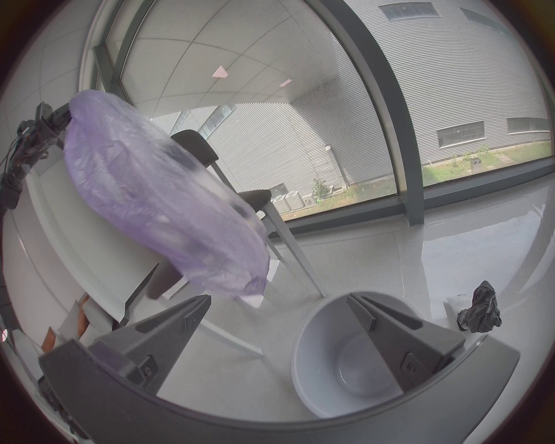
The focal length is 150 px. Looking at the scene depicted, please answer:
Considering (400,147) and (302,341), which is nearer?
(302,341)

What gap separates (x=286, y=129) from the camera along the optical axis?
608mm

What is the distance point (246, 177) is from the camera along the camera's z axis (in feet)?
2.838

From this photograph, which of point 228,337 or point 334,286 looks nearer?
point 228,337

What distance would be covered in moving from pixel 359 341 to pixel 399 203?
0.557m

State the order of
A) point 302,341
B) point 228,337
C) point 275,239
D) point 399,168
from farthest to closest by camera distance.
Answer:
point 275,239 → point 399,168 → point 228,337 → point 302,341

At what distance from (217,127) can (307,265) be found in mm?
836

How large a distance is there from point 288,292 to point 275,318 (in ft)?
0.397

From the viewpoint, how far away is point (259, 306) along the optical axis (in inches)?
24.47

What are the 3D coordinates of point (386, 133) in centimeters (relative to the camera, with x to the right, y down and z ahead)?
(41.3, -33.8, 43.7)

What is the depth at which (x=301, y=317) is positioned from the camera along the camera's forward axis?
1.583 feet

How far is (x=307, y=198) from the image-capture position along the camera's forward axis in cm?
79.9

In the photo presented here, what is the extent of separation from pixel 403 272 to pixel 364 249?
0.189 m

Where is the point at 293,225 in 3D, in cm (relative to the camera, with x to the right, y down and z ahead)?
(10.0, 1.8, 90.9)

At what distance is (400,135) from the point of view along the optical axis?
1.093ft

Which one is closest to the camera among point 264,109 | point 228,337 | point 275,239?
point 228,337

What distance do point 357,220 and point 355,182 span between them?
18.4cm

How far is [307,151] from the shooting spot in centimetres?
63.9

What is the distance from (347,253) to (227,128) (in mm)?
850

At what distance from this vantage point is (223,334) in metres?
0.345

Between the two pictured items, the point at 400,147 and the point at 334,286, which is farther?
the point at 334,286

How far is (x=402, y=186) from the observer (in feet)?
1.574

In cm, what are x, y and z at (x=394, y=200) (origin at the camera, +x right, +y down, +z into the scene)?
(52.8, -10.3, 56.6)
